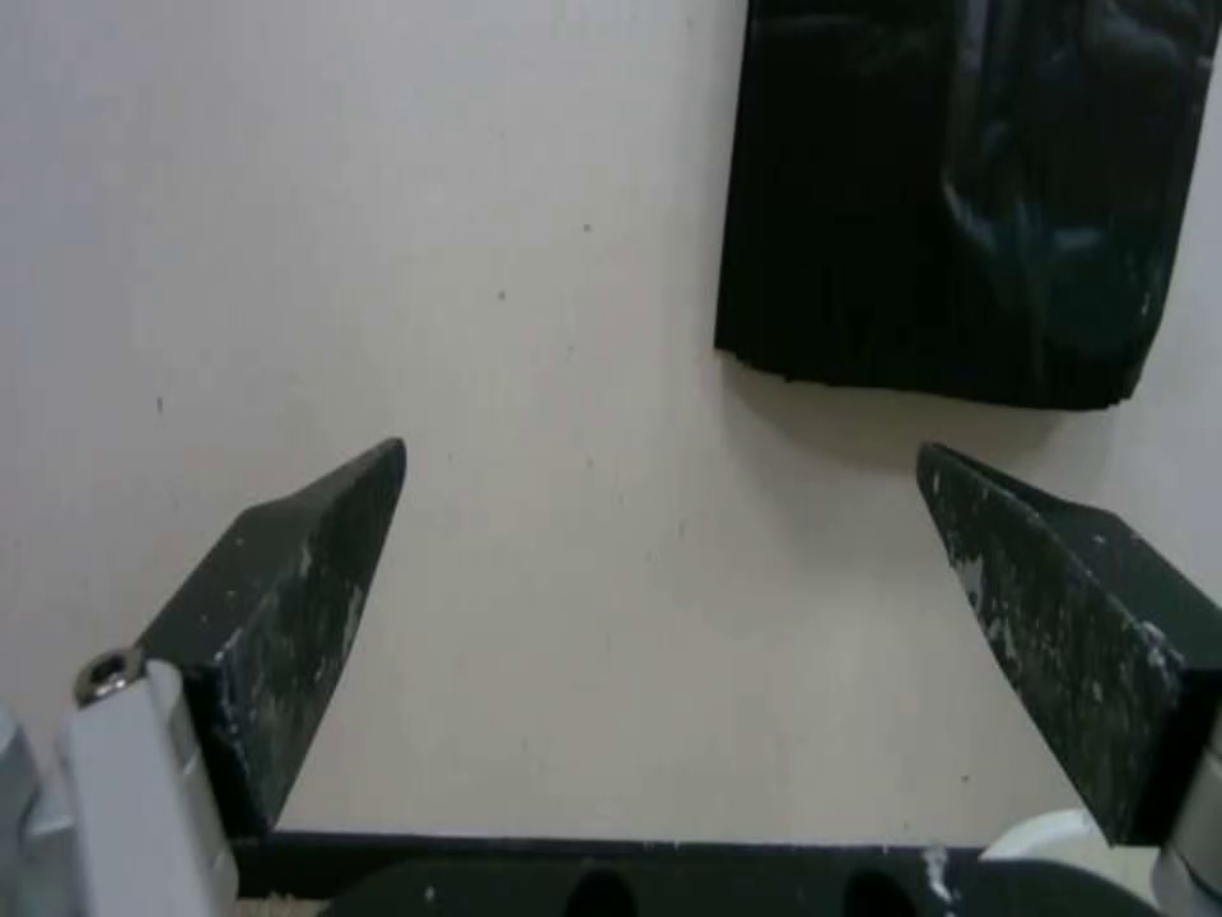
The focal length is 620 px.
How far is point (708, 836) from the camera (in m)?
0.612
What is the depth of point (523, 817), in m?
0.604
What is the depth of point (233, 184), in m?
0.456
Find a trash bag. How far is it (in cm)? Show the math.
Position in the image: (961, 180)
Opposite edges: (733, 161), (1183, 209)
Span in pixels = √((1183 - 733)² + (209 - 161)²) = 453 px
Physical span ≈ 30.5 cm
Distance from the camera = focal length × physical span / span in pixels = 620 × 30.5 / 453 = 41.7 cm
